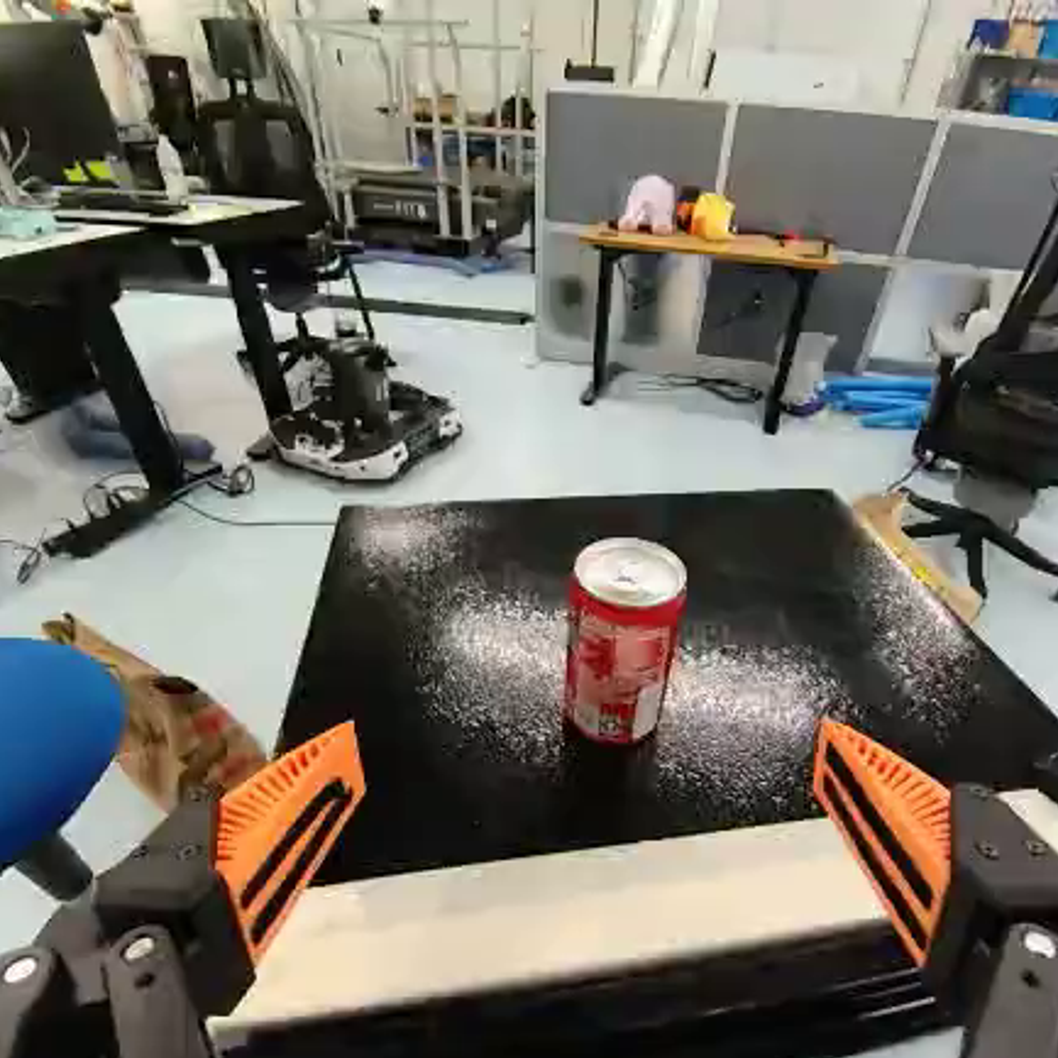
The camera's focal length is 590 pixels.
For the red drink can, the width is 5.4 cm.
Seen from the camera, the pale strip lies at a depth of 25.6 cm.
Based on the photo, the length of the red drink can is estimated at 11.6 cm.
